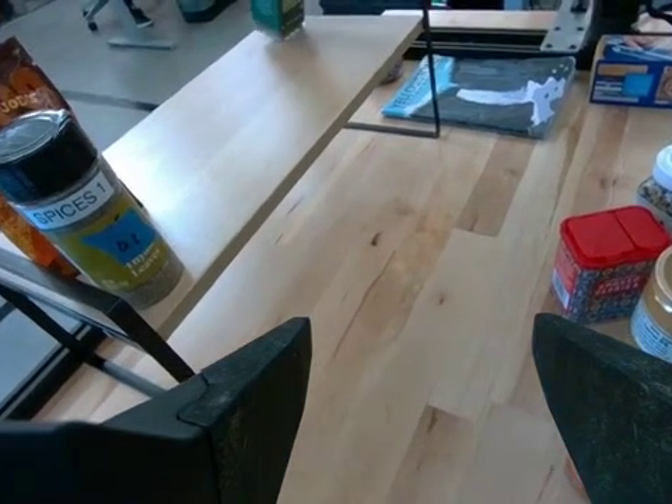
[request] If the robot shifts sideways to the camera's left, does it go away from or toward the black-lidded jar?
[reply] toward
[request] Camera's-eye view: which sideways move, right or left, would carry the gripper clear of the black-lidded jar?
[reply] right
